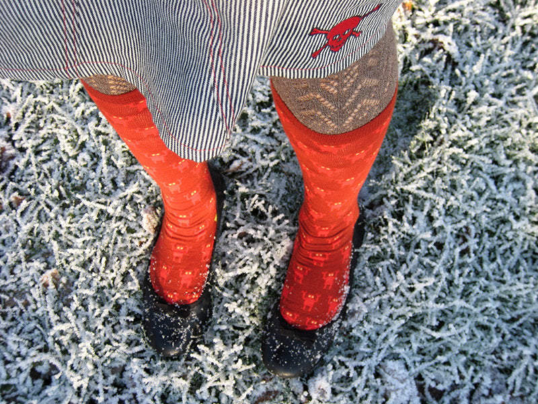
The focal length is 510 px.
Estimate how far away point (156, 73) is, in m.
0.378
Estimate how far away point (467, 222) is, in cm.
71.7
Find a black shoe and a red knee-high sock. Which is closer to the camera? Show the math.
Black shoe: at (179, 318), depth: about 64.3 cm
Red knee-high sock: at (327, 213), depth: about 58.0 cm
Comparison: 58.0 < 64.3
Closer: red knee-high sock
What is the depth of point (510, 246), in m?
0.712
